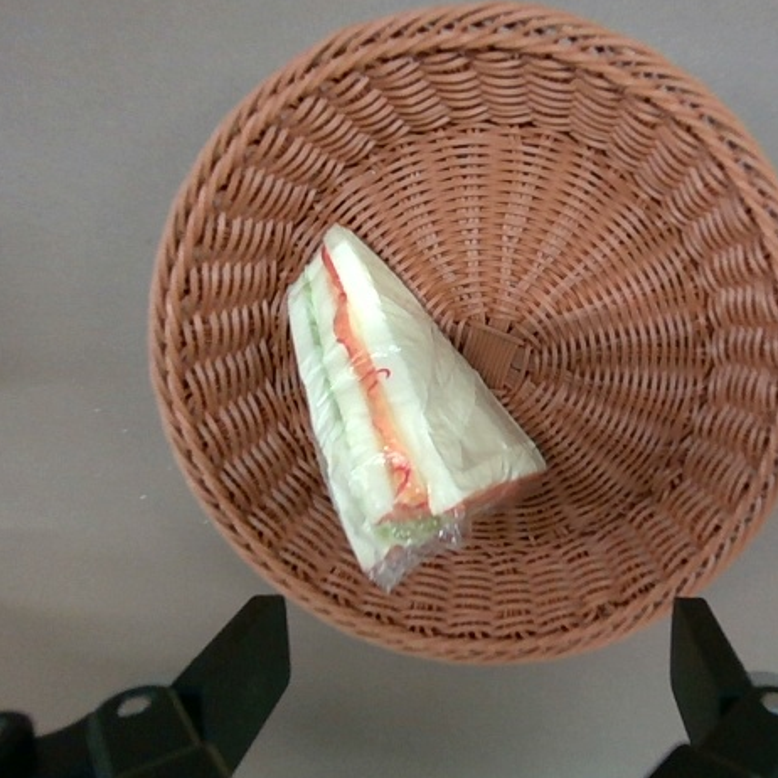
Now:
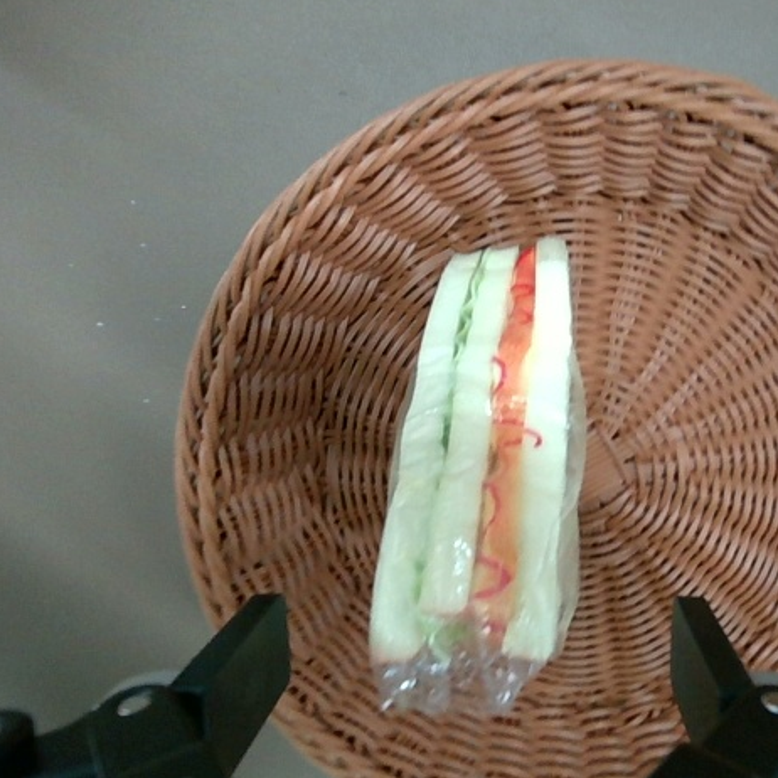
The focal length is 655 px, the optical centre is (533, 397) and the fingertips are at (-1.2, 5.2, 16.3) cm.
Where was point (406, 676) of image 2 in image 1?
[390, 567]
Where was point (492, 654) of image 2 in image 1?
[428, 520]
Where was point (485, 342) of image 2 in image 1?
[329, 334]
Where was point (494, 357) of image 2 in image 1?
[336, 340]
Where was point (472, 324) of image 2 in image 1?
[318, 327]
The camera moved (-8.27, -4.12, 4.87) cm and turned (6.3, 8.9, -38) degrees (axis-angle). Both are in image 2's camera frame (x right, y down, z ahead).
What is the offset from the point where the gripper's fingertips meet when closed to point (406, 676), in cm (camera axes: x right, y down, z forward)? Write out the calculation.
Match in image 1: (390, 567)
Lens distortion: small
Without the rotation = (390, 567) rotated by (-6.3, -8.9, 38) degrees = (174, 482)
Shift in x = 174 - 406 = -232 px
Pixels from centre = 174 - 533 = -359 px
Depth = (focal length * move right - pixels from centre * move ahead) / shift = (655 * (-8.27) - (-359) * 4.87) / (-232) = (-5416.85 - (-1748.33)) / (-232) = -3668.52 / (-232) = 15.8 cm
Right of the camera = (x - centre x) * depth / focal length = (406 - 533) * 15.8 / 655 = -3.1 cm
Down from the camera = (y - centre y) * depth / focal length = (676 - 397) * 15.8 / 655 = 6.7 cm
Offset = (right, down, depth) - fingertips = (-3.1, 6.7, 15.8) - (-1.2, 5.2, 16.3) = (-1.9, 1.5, -0.5) cm
Between the fingers? maybe
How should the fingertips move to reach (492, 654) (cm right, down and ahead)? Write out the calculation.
Match in image 1: (428, 520)
Lens distortion: small
Without the rotation = (428, 520) rotated by (-6.3, -8.9, 38) degrees = (242, 467)
Shift in x = 242 - 492 = -250 px
Pixels from centre = 242 - 533 = -291 px
Depth = (focal length * move right - pixels from centre * move ahead) / shift = (655 * (-8.27) - (-291) * 4.87) / (-250) = (-5416.85 - (-1417.17)) / (-250) = -3999.68 / (-250) = 16.0 cm
Right of the camera = (x - centre x) * depth / focal length = (492 - 533) * 16.0 / 655 = -1.0 cm
Down from the camera = (y - centre y) * depth / focal length = (654 - 397) * 16.0 / 655 = 6.3 cm
Offset = (right, down, depth) - fingertips = (-1.0, 6.3, 16.0) - (-1.2, 5.2, 16.3) = (0.2, 1.1, -0.3) cm
Between the fingers? yes
